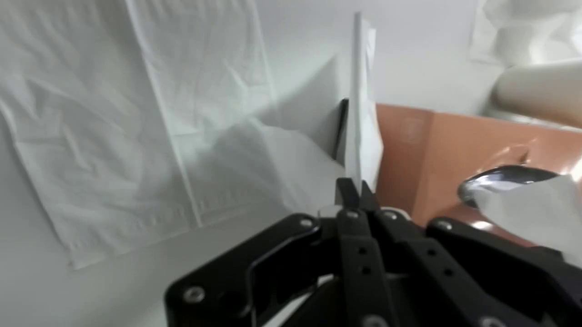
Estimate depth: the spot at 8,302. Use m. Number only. 0.265
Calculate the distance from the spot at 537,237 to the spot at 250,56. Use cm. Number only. 25.2
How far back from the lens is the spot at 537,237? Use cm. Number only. 21.4
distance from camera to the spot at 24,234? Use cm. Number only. 25.7
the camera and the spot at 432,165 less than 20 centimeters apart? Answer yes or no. no
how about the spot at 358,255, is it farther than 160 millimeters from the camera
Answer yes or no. no
